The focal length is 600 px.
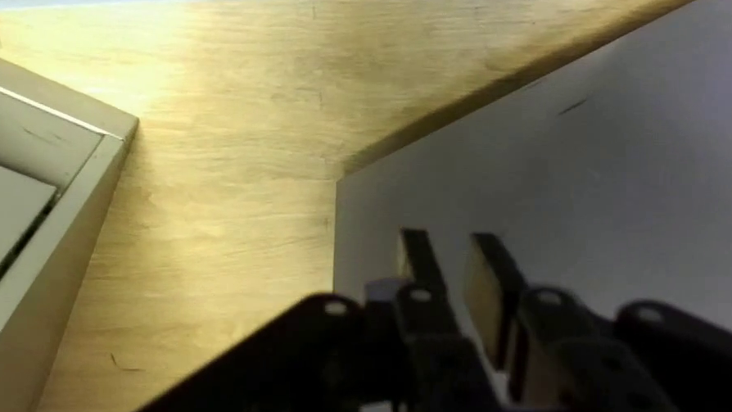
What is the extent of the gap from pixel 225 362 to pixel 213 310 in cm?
55.4

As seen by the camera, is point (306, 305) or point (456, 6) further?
point (456, 6)

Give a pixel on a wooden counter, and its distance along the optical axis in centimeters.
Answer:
(227, 119), 50.9 centimeters

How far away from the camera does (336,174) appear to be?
0.542 m

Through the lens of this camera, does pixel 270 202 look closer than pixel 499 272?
No

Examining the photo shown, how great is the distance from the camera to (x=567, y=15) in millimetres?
467

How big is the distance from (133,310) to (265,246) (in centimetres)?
17.3

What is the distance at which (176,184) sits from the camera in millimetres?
543

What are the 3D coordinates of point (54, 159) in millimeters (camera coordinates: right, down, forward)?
(-240, -36, 450)

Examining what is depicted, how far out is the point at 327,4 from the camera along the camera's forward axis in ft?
1.497

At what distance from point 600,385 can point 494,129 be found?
0.369 m

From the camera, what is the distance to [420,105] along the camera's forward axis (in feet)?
1.658

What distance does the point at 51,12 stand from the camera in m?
0.451

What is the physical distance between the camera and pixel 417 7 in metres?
0.460

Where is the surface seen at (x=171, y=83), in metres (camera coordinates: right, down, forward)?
(-0.160, -0.101, 0.488)

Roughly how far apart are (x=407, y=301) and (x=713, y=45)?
345mm

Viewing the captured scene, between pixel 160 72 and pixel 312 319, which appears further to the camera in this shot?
pixel 160 72

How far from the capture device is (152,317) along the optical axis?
0.637m
